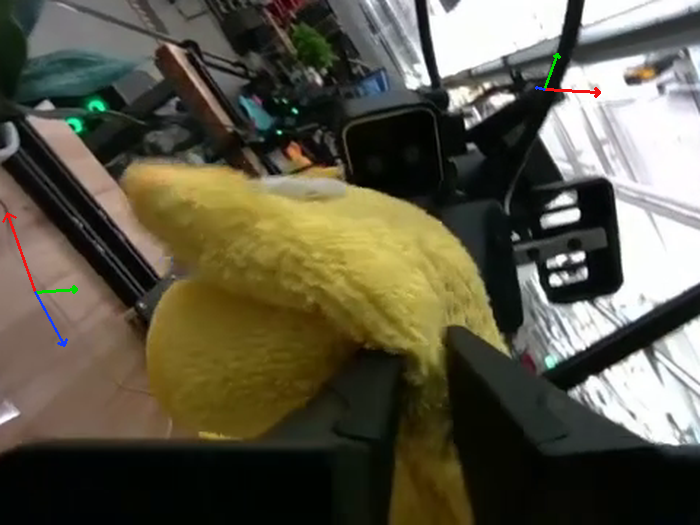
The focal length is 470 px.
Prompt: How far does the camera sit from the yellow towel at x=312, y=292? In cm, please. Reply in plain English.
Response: I'd say 9cm.

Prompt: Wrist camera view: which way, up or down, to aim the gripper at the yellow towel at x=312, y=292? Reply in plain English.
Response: Move up in the image.

